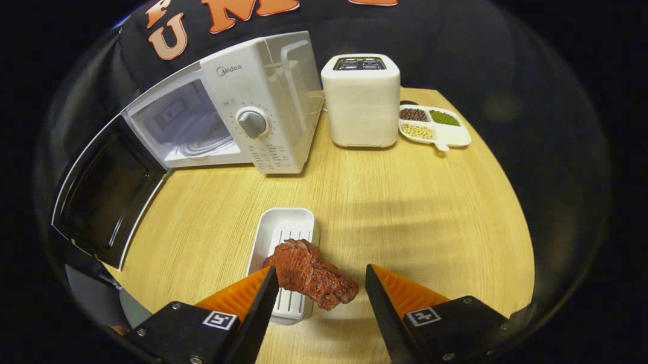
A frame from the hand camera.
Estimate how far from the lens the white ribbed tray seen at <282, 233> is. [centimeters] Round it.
25
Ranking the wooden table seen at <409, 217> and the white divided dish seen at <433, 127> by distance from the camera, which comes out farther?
white divided dish
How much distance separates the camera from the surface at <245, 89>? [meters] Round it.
0.19
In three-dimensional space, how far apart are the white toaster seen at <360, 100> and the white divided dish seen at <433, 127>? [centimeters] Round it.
20
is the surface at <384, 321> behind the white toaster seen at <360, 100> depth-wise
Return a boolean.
False
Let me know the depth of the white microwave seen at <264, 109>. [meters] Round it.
0.22
